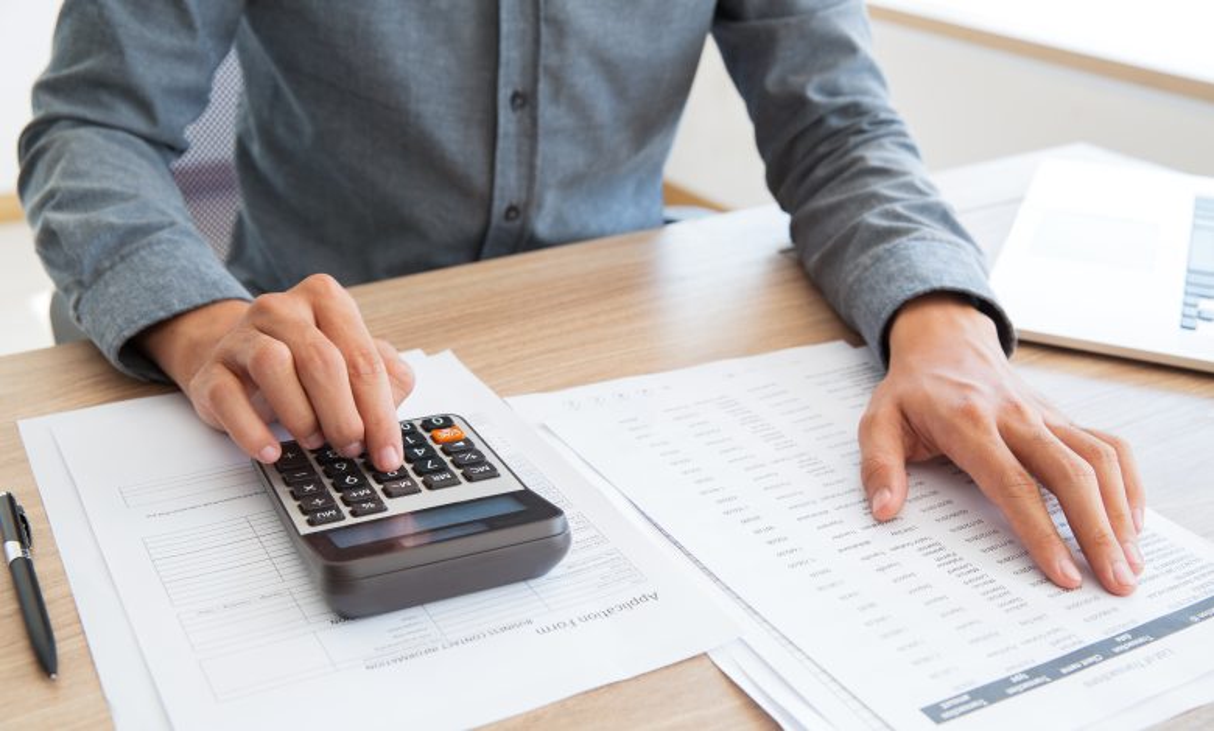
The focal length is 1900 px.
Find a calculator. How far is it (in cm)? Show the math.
Location: (413, 520)
Edge pixels: (279, 514), (568, 529)
Size in pixels = √((568 - 279)² + (529 - 514)²) = 289 px
Physical size ≈ 13.0 cm
Distance = focal length × physical size / size in pixels = 1900 × 13.0 / 289 = 85.5 cm
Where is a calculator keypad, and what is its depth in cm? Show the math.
Location: (397, 489)
Edge pixels: (276, 492), (497, 461)
Size in pixels = √((497 - 276)² + (492 - 461)²) = 223 px
Physical size ≈ 10.5 cm
Distance = focal length × physical size / size in pixels = 1900 × 10.5 / 223 = 89.5 cm
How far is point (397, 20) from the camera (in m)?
1.255
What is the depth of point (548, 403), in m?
1.013
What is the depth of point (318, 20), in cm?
125.1
